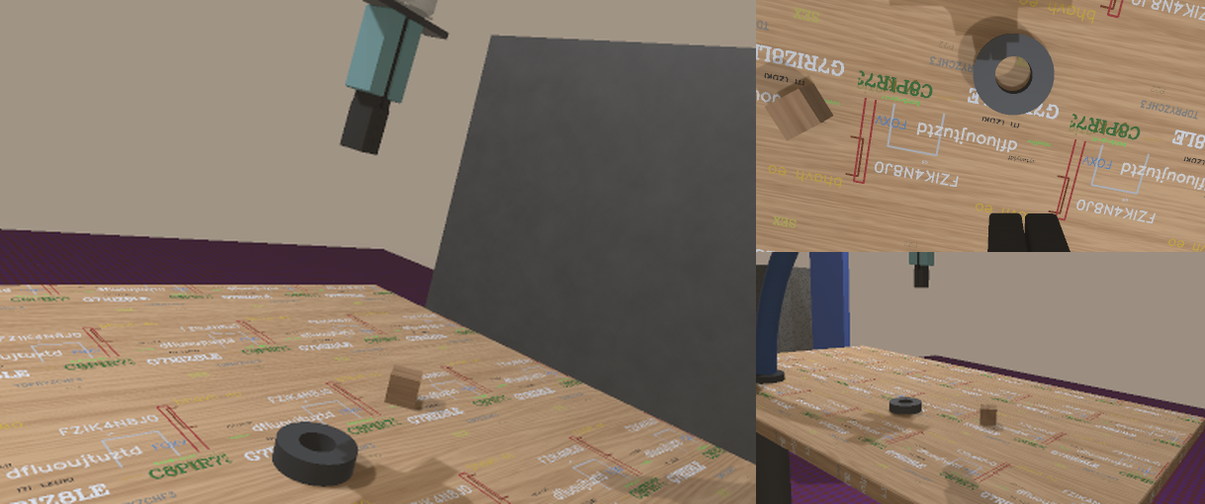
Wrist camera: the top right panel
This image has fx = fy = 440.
depth from camera for the block located at (799, 111)
[millimetres] Digits only.
369

What's the distance to the surface at (813, 136) from the camera position? [millimetres] Digits only.
407

Along the viewing direction, how far away is the surface at (1149, 138)? [millimetres] Digits only.
405

How far from the camera would you say the surface at (908, 144) is? [millimetres] Digits only.
408

Find the distance between the surface at (1189, 30) and the camera. [millimetres] Digits only.
383

how far away is the surface at (1189, 30) from the block located at (799, 111)
[millimetres] Digits only.
341

What distance is the surface at (1099, 0) from the camera at? [millimetres] Digits only.
378

Estimate how far the surface at (779, 198) lies from the surface at (1099, 0) in the physical scene. [millimetres] Digits only.
342

